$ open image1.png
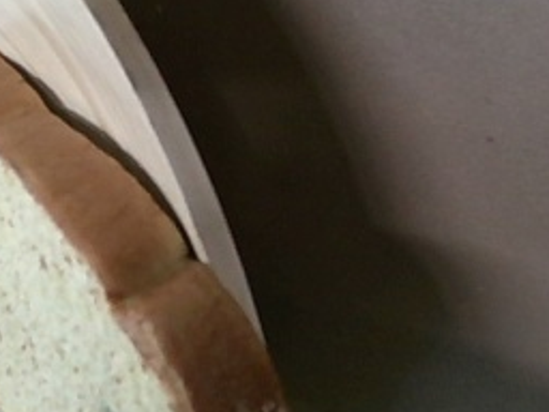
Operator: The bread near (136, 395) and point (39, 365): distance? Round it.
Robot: 5 cm
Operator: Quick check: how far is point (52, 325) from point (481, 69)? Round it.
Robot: 10 cm
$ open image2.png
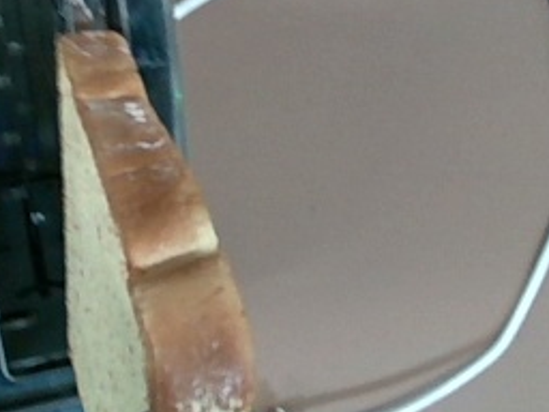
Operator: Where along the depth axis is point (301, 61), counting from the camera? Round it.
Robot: 47 cm
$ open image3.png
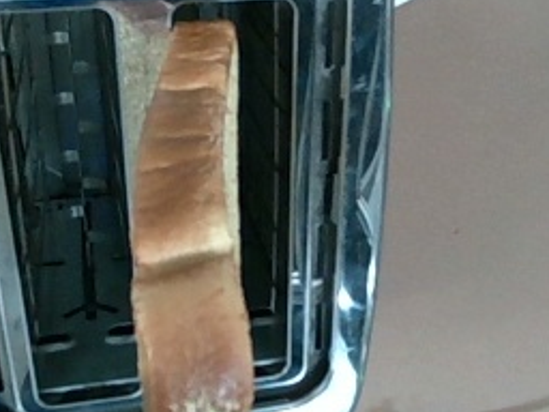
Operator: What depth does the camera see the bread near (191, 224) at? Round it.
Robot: 15 cm
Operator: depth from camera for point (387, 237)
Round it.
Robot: 51 cm
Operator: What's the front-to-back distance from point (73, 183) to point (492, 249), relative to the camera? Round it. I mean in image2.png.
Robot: 40 cm
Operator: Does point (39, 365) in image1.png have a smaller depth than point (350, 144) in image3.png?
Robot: yes
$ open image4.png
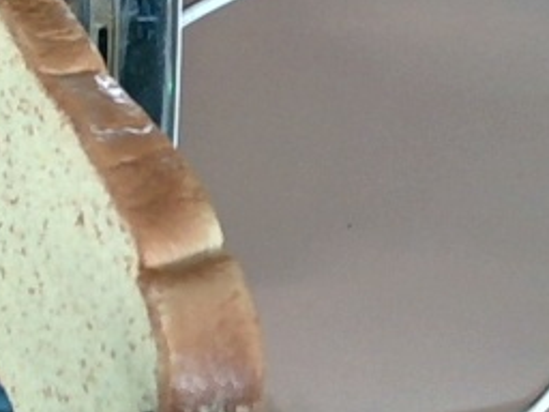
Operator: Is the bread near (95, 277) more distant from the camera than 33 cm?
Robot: no
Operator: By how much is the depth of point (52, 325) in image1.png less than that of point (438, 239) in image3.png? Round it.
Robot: 35 cm
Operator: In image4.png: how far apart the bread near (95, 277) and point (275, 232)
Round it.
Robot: 33 cm
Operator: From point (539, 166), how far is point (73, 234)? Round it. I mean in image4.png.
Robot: 38 cm
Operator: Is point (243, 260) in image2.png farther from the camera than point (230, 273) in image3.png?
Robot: yes
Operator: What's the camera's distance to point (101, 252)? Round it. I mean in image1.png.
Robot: 14 cm
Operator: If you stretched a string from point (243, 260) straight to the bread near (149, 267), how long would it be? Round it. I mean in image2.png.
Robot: 38 cm
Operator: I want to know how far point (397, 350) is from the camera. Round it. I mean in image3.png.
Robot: 56 cm
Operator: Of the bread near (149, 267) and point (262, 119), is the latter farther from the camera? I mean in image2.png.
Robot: yes
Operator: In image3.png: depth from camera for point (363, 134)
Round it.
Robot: 27 cm
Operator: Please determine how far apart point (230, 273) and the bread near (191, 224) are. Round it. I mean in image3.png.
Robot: 1 cm
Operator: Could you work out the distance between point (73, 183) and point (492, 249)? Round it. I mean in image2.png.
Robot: 45 cm
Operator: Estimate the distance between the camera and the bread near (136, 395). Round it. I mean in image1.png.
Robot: 14 cm
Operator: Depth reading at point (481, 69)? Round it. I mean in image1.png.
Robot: 15 cm
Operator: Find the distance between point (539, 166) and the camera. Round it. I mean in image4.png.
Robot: 49 cm
